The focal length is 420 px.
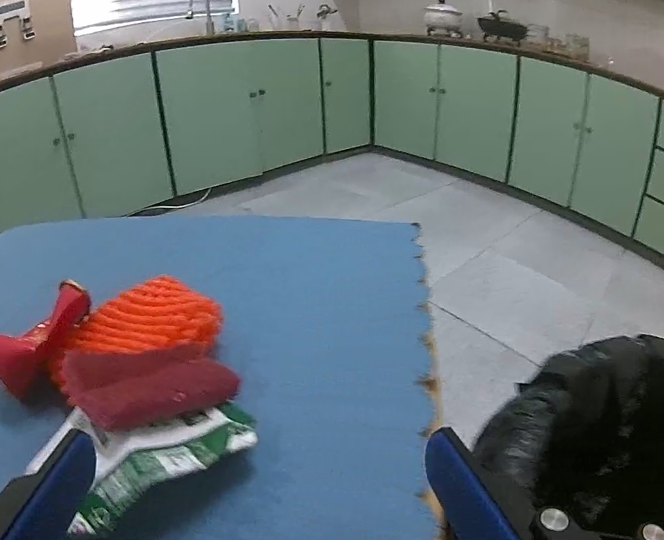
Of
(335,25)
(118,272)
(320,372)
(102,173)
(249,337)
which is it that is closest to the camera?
(320,372)

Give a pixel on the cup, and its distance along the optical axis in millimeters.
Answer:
[31,344], 196 millimeters

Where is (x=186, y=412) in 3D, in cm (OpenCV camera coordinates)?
(-6.7, 6.6, 17.8)

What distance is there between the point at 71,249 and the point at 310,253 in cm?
26.8

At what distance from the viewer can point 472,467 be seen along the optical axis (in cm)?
8.7

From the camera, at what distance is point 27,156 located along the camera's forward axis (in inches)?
47.06

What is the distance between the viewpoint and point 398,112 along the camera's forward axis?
230.8 centimetres

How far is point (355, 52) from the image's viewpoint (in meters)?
2.17

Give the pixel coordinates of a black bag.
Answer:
[650,439]

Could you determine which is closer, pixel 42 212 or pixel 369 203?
pixel 42 212

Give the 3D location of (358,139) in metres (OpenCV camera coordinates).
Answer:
(0.179, -0.791, 2.440)

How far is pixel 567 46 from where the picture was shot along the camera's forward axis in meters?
1.56

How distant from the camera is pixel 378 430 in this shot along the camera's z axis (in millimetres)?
208

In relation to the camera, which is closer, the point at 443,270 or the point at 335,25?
the point at 443,270

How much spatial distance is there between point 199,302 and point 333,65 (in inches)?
85.43

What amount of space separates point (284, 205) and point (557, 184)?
4.340 feet

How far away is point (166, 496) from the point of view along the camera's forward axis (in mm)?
168

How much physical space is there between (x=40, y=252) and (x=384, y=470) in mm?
433

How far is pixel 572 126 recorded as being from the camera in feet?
5.27
